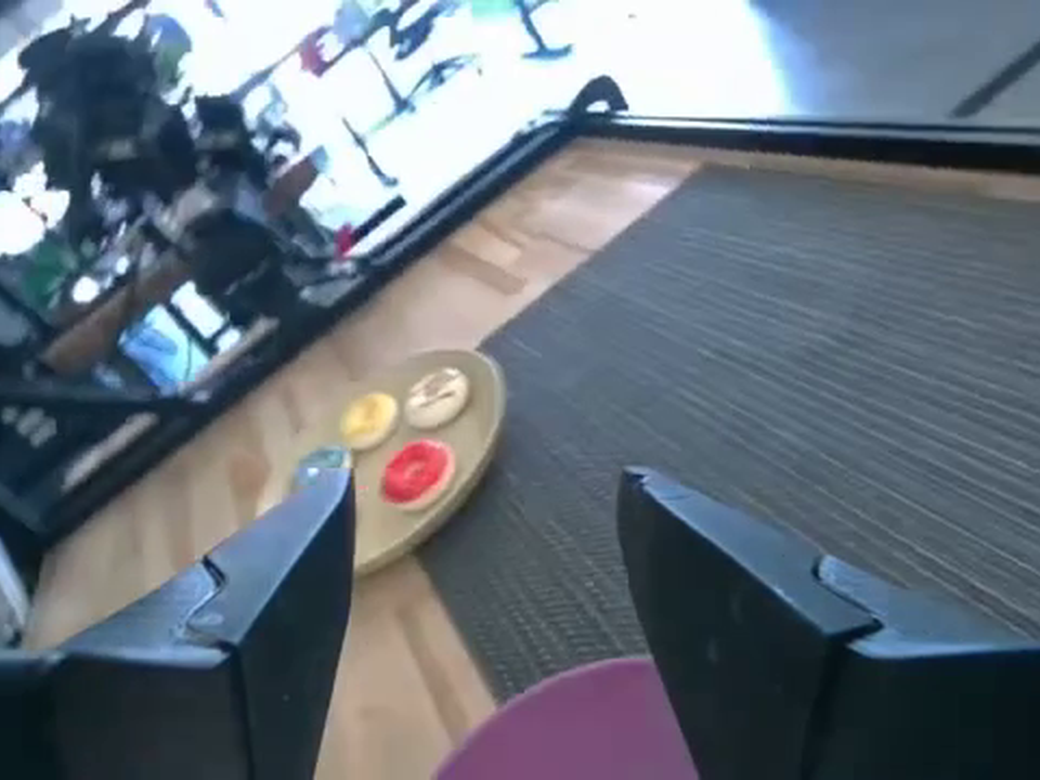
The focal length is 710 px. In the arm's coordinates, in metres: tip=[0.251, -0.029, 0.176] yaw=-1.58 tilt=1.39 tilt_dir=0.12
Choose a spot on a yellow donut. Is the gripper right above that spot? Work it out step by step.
Yellow donut: pixel (373, 412)
Where the gripper would land: below the image
Gap right in the image: about -0.174 m
Gap up in the image: about 0.347 m
Image right, in the arm's axes = (cos(yaw), sin(yaw)) = (cos(-1.58), sin(-1.58)) = (-0.009, -1.000)
Image up, in the arm's axes = (-sin(yaw), cos(yaw)) = (1.000, -0.009)
Move = gap right * image right + gap up * image up = -0.174 * (-0.009, -1.000) + 0.347 * (1.000, -0.009) = (0.349, 0.171) m
New position = tip + move = (0.251, -0.029) + (0.349, 0.171) = (0.600, 0.142) m
Distance to move = sqrt(0.349^2 + 0.171^2) = 0.389 m
Lined up (within 0.02 m)? 0.389 >= 0.02, so no
